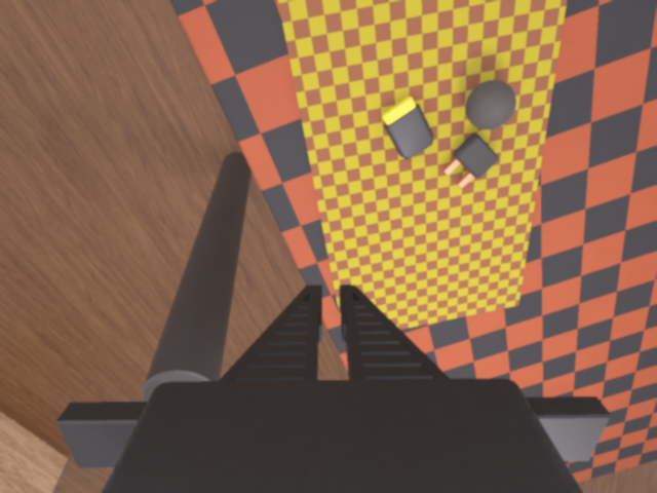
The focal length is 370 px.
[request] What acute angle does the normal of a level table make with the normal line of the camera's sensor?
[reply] 33 degrees
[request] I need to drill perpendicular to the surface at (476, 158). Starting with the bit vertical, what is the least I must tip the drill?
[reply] 0 degrees
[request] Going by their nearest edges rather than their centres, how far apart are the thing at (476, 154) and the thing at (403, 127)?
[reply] 2.5 centimetres
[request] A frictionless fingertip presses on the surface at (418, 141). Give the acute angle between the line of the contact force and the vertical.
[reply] 1 degree
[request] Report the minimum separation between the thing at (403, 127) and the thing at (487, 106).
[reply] 3.1 centimetres
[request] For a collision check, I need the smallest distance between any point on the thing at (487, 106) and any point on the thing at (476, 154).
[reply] 1.0 centimetres
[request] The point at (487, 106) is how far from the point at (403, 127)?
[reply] 6.8 centimetres
